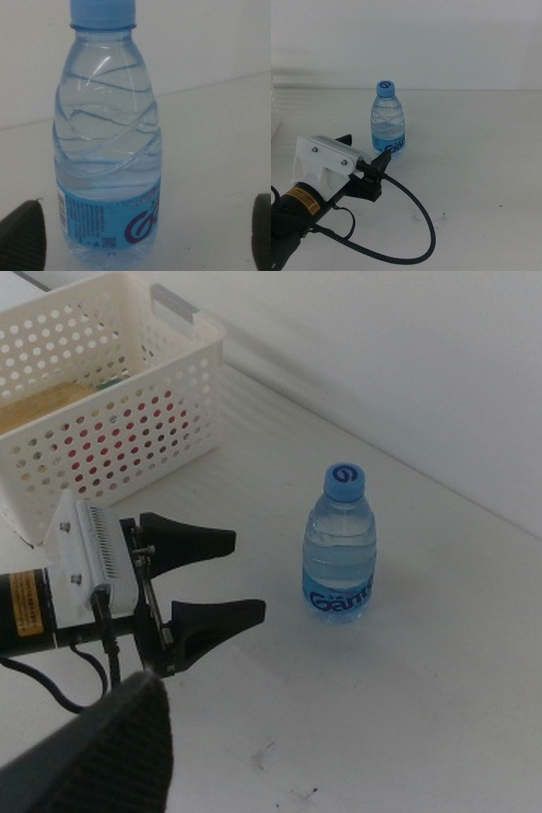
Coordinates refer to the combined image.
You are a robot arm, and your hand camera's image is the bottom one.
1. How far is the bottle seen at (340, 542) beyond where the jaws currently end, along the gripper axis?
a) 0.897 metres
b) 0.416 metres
b
